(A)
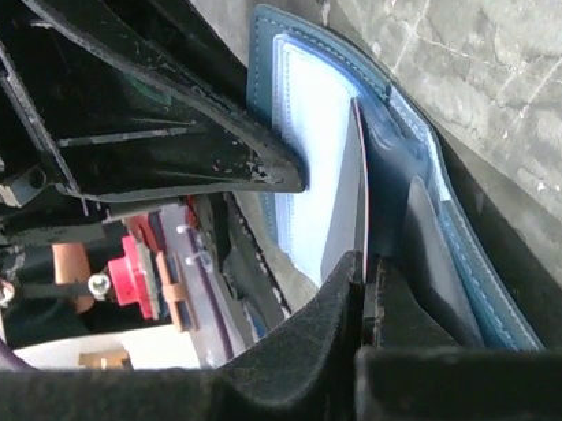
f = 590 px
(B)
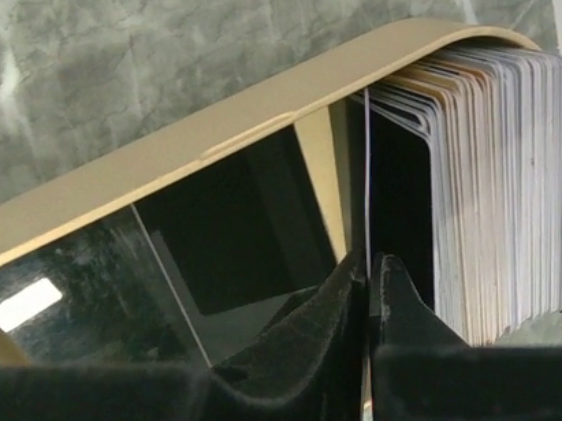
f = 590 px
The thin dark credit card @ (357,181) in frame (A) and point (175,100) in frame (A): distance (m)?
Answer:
0.075 m
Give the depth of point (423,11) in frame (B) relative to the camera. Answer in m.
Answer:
0.193 m
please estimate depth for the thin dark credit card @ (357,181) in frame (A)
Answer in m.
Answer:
0.158 m
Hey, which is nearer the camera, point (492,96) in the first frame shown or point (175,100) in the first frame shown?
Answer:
point (492,96) in the first frame shown
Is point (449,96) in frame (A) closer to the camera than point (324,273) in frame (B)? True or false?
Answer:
true
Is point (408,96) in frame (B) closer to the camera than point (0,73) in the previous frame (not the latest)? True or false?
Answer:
true
